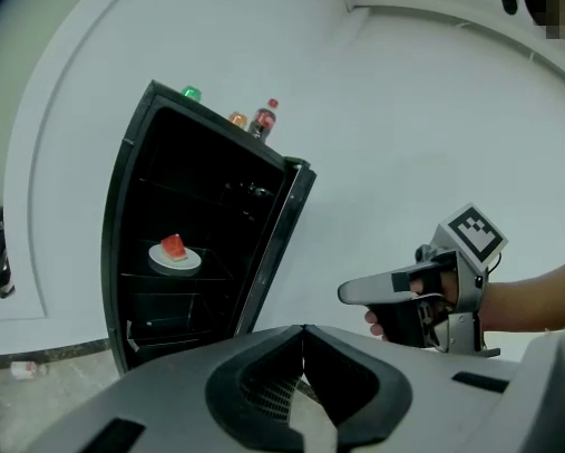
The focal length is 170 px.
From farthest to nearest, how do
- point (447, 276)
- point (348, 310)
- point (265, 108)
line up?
point (348, 310) → point (265, 108) → point (447, 276)

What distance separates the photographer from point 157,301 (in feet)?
2.036

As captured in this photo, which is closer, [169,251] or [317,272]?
[169,251]

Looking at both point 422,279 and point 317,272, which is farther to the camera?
point 317,272

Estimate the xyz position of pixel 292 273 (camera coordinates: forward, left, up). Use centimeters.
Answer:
(83.5, -4.8, -24.2)

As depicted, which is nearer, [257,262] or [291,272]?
[257,262]

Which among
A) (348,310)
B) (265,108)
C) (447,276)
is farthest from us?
(348,310)

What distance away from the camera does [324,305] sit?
73.3 centimetres

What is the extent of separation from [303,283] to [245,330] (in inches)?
14.84

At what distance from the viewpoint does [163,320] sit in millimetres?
656

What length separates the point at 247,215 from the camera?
1.810 ft

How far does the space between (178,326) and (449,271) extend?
997mm

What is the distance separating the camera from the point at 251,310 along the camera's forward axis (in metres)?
0.499

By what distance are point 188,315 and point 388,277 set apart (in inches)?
36.89

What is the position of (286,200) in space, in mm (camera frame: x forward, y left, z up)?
(458, -11, 72)

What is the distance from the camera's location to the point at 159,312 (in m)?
0.640

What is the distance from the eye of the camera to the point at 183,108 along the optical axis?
273mm

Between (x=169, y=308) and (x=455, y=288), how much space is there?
952 mm

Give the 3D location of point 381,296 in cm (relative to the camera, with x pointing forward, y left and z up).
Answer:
(13.9, -9.6, -6.8)

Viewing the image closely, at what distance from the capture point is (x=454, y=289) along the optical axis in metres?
0.111

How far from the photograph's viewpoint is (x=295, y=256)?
827mm

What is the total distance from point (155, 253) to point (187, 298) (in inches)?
14.76

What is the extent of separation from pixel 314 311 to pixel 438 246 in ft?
2.430
